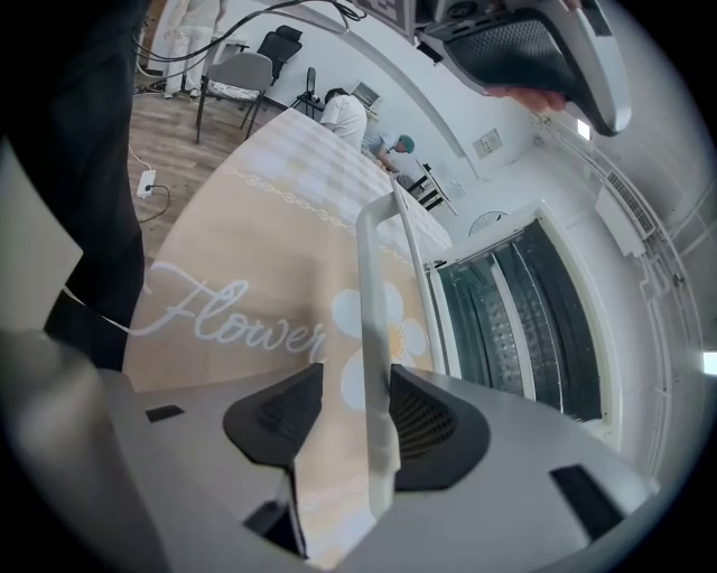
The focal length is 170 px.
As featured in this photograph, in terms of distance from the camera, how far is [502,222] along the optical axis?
0.238 m

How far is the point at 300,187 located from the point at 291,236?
94 millimetres

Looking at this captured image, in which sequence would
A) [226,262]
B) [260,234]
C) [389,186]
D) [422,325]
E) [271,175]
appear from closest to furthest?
[226,262]
[260,234]
[271,175]
[422,325]
[389,186]

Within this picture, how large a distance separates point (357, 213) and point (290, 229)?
0.471 feet

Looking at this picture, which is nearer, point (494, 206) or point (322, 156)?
point (322, 156)

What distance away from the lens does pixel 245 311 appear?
0.385 feet

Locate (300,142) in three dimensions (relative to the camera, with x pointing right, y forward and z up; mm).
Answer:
(-116, 257, 275)

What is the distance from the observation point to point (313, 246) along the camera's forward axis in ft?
0.618

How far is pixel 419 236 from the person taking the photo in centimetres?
45.0

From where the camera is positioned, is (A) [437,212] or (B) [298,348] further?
(A) [437,212]

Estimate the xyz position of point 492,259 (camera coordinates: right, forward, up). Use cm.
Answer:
(24.9, 27.2, 5.0)

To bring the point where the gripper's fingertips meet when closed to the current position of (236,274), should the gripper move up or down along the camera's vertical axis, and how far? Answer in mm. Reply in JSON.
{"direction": "up", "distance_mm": 62}

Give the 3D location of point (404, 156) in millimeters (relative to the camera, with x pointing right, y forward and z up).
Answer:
(790, 2561, 2342)

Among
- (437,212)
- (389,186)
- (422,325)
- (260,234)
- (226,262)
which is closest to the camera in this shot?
(226,262)

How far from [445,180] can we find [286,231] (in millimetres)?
2328

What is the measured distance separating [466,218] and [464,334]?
141.10 inches

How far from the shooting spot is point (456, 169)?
8.906 feet

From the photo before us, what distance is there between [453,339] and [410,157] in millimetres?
3429

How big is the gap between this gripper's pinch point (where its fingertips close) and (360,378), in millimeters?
72

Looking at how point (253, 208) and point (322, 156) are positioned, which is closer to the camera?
point (253, 208)

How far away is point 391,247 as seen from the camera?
312 millimetres

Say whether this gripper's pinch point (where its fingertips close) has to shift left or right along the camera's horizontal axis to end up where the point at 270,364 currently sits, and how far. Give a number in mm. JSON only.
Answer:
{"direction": "left", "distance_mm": 63}

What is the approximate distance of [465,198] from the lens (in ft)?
9.919

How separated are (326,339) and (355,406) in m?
0.074

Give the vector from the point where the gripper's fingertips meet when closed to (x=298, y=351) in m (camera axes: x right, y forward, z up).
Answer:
(-0.047, 0.027, -0.004)

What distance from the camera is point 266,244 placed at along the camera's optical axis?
150 mm

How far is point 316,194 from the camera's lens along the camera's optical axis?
228 mm
